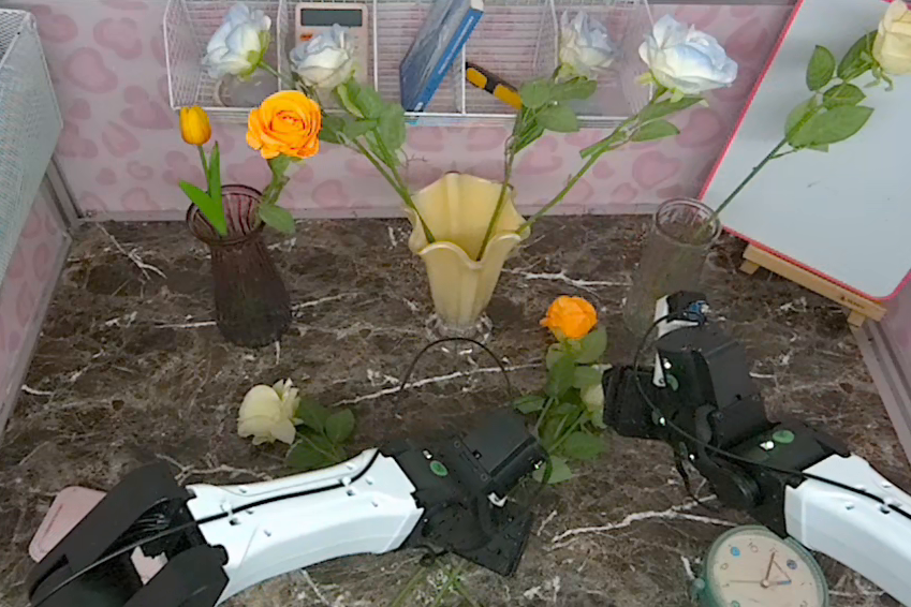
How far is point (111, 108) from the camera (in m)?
1.125
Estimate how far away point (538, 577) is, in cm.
87.9
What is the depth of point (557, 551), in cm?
89.8
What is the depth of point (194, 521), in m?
0.485
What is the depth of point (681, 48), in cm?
69.8
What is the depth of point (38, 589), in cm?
48.9
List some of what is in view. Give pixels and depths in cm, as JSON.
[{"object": "blue white rose one", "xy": [237, 47], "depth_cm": 80.5}, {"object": "blue white rose two", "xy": [584, 46], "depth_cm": 83.8}, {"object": "white calculator", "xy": [312, 18], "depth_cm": 96.9}, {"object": "blue book", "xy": [449, 24], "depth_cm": 89.6}, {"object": "yellow utility knife", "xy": [500, 91], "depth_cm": 99.2}, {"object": "pink framed whiteboard", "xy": [896, 210], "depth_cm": 96.7}]
